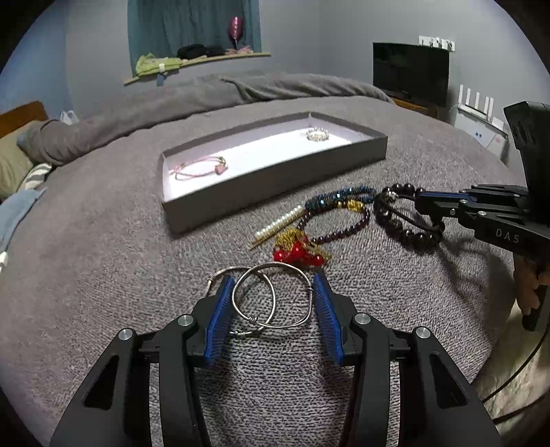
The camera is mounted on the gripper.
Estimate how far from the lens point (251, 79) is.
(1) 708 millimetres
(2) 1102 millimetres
1
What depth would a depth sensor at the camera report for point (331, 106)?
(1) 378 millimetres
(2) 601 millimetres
2
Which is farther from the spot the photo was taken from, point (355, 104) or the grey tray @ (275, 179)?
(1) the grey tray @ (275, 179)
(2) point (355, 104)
2
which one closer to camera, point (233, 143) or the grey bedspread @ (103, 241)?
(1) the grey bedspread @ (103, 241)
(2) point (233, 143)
1
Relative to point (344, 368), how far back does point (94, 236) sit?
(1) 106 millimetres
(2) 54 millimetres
1
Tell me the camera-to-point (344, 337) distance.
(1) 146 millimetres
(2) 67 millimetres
2
